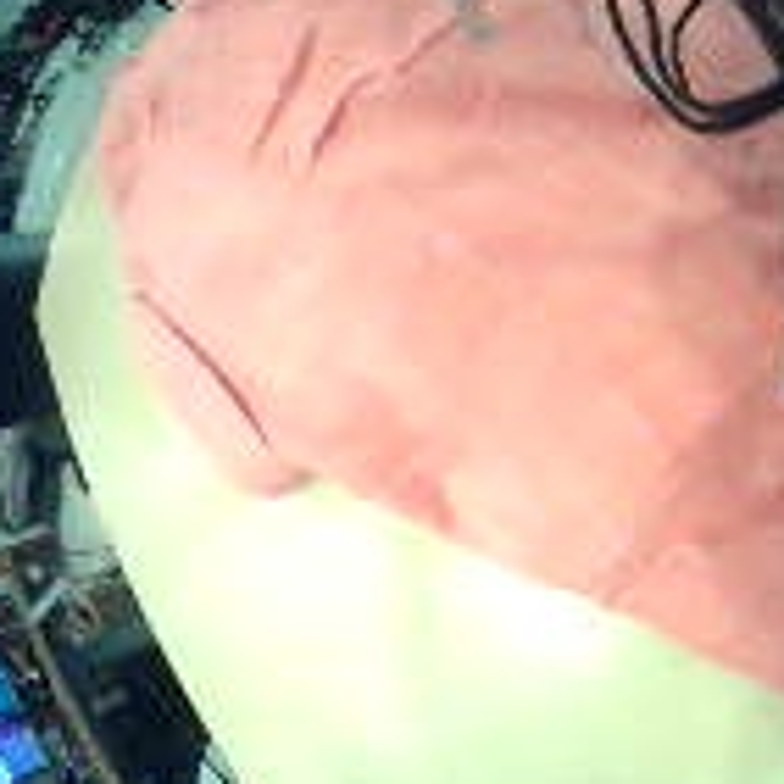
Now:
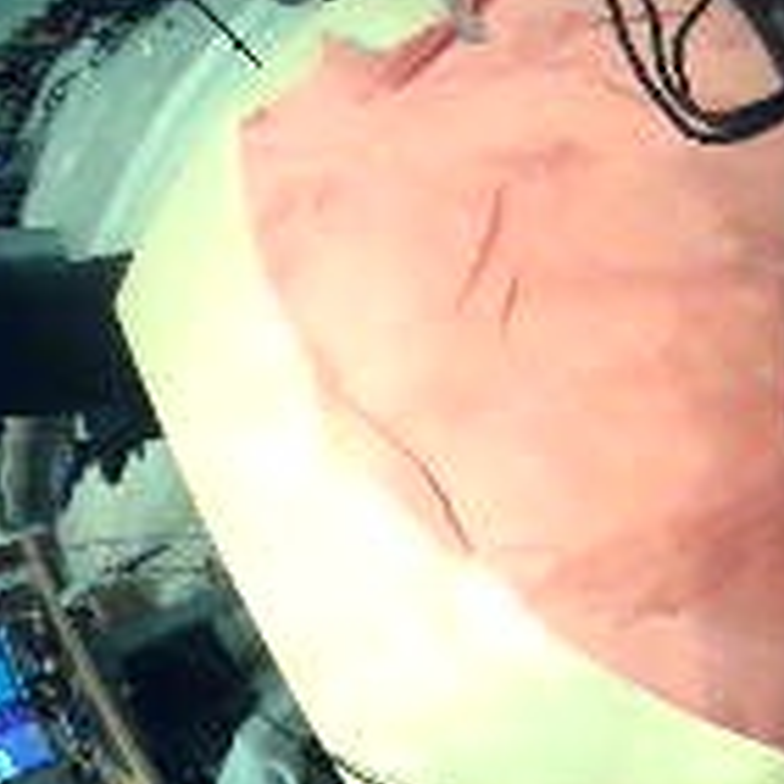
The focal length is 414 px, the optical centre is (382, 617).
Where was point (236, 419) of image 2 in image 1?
[116, 434]
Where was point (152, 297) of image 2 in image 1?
[56, 302]
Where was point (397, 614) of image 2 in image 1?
[282, 679]
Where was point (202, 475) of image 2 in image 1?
[101, 498]
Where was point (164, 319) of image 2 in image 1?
[63, 325]
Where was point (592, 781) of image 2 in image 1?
out of view
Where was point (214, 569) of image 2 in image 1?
hidden
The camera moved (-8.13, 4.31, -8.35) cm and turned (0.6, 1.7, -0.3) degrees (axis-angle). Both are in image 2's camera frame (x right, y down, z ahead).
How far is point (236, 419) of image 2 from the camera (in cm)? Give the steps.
Same point in image 1: (116, 434)
Lens distortion: too large to triangulate
Estimated depth ~ 35.7 cm
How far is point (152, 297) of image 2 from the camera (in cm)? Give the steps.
Same point in image 1: (56, 302)
Lens distortion: too large to triangulate
Estimated depth ~ 36.6 cm
